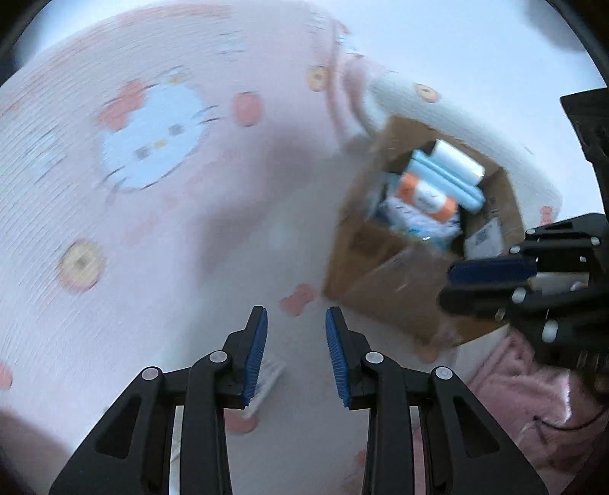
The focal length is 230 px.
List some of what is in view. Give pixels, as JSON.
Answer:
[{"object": "box", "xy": [381, 274]}]

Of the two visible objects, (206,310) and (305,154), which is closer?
(206,310)

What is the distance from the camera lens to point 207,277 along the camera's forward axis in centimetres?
36.6

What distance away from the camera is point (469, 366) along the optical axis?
29.5cm

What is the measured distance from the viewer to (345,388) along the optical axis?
70 millimetres

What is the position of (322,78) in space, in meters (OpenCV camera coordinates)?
(0.045, -0.389, 0.412)

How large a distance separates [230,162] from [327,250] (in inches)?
9.01

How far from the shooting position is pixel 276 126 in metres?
0.39

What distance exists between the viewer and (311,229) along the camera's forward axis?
0.44 m

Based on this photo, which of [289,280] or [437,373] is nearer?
[437,373]

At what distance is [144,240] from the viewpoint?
0.28 metres

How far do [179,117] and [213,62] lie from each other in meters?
0.10

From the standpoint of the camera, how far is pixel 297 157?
47.1cm

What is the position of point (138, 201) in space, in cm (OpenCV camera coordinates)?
(-22.3, -7.2, 25.8)

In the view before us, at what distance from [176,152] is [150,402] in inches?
12.71

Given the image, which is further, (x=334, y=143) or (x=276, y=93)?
(x=334, y=143)

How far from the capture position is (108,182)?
213 mm

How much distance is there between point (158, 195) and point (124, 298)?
162 millimetres
